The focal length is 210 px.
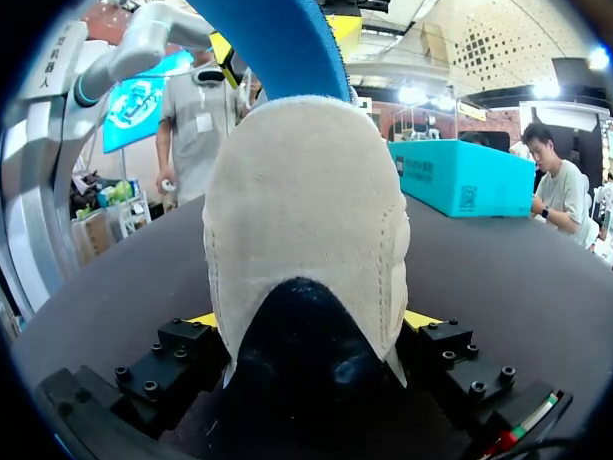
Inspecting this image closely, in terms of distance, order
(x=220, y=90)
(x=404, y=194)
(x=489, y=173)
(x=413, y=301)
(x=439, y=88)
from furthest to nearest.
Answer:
1. (x=439, y=88)
2. (x=220, y=90)
3. (x=404, y=194)
4. (x=489, y=173)
5. (x=413, y=301)

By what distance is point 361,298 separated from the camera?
6.0 cm

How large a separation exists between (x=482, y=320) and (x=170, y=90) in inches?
46.97

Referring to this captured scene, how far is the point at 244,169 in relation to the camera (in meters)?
0.058

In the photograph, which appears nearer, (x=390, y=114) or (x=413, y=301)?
(x=413, y=301)

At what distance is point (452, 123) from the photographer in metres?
4.208

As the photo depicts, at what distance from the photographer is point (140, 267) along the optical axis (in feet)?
0.687

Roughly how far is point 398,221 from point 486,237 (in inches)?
11.48

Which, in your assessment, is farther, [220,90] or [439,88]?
[439,88]

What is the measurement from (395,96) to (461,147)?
6.327m

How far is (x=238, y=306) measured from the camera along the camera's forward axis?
0.061 metres

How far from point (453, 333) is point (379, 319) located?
0.107 feet

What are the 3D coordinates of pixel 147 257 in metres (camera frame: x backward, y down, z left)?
(-0.237, 0.037, 0.229)

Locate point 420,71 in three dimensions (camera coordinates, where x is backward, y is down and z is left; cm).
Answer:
(-407.5, -458.5, -317.4)

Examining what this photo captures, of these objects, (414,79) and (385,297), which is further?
(414,79)

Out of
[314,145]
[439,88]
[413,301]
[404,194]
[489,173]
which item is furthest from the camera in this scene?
[439,88]

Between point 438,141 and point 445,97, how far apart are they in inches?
248.85

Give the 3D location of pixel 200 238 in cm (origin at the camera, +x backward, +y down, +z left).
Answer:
(-29.2, 1.2, 16.2)

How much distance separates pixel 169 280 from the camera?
0.607 feet

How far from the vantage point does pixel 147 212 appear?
5.530 ft

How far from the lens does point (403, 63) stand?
4156mm

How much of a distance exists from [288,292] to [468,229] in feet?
1.088

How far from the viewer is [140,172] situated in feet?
6.859
